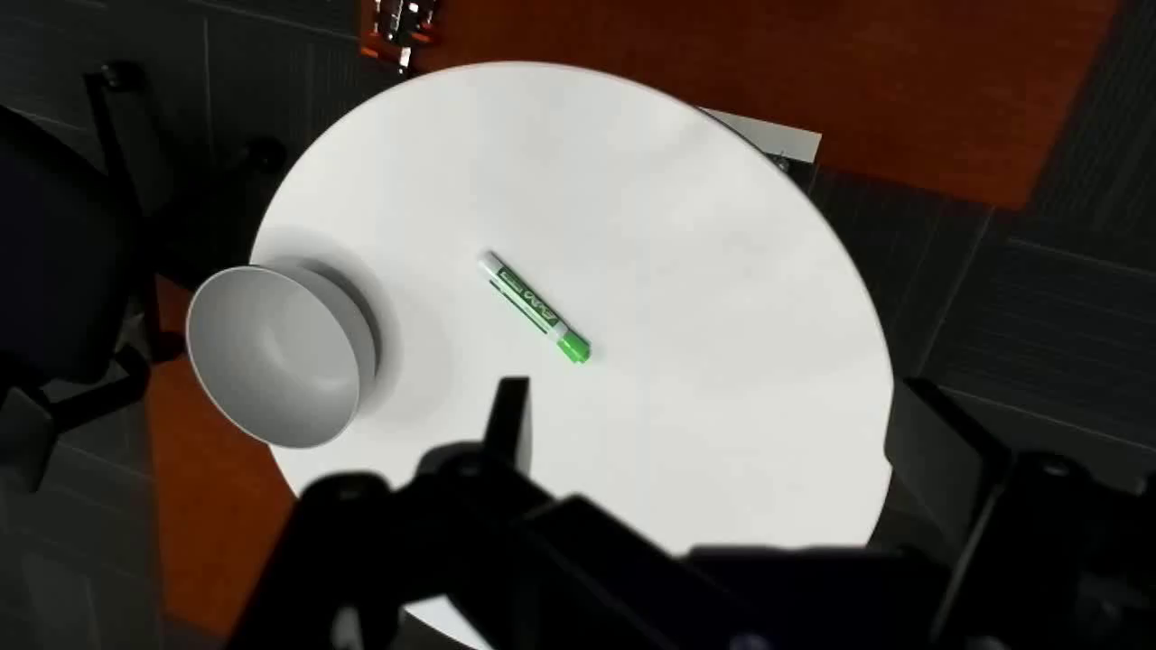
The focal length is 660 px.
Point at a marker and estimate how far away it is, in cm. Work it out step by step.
Location: (536, 307)
Opposite edges: (482, 259), (588, 359)
Size in pixels = √((588 - 482)² + (359 - 259)²) = 146 px
Physical size ≈ 12.0 cm
Depth = focal length · physical size / size in pixels = 660 · 12.0 / 146 = 54.2 cm
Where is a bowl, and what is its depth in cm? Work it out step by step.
Location: (281, 357)
Opposite edges: (189, 357), (376, 357)
Size in pixels = 376 - 189 = 187 px
Physical size ≈ 17.9 cm
Depth = focal length · physical size / size in pixels = 660 · 17.9 / 187 = 63.2 cm
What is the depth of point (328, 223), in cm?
58.0
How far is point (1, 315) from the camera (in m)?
1.306
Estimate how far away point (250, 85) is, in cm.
148.3
